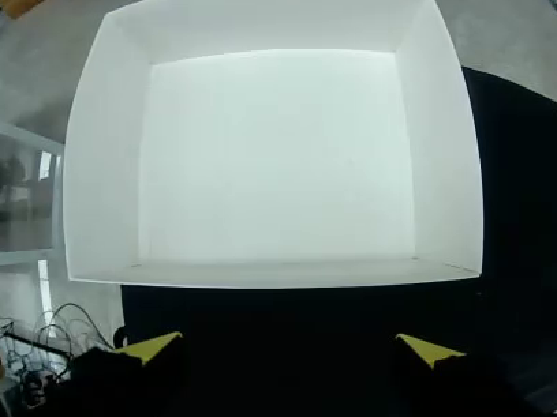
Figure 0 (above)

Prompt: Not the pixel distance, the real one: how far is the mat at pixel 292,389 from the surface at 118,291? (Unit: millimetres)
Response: Around 1118 mm

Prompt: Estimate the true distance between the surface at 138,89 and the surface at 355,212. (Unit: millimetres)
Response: Around 340 mm

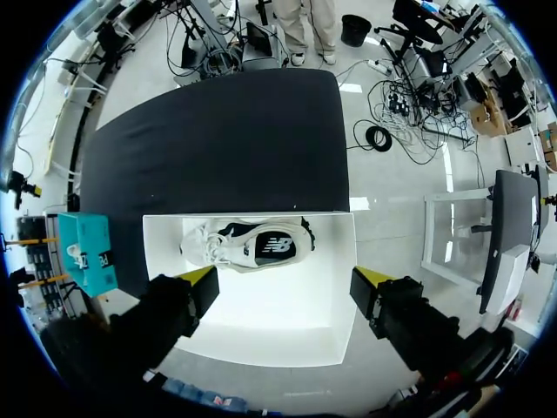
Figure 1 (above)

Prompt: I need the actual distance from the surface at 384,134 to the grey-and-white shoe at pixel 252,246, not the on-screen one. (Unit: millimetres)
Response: Around 1276 mm

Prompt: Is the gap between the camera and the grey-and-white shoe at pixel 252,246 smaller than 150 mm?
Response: No

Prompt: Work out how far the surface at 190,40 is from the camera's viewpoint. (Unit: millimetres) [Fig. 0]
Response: Around 335 mm

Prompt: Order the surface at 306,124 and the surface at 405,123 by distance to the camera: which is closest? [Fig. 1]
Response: The surface at 306,124

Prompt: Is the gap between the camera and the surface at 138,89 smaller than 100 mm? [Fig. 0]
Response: No

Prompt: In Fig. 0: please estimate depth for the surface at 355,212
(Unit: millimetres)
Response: Around 345 mm

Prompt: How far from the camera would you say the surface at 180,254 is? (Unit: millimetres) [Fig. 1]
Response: Around 388 mm

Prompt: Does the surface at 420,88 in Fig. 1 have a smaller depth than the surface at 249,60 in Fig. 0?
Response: No

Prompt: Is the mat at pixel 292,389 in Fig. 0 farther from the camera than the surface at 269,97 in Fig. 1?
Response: No

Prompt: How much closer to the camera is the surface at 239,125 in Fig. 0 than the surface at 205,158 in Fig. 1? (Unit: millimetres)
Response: 54 mm

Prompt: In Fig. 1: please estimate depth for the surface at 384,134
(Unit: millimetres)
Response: Around 1130 mm

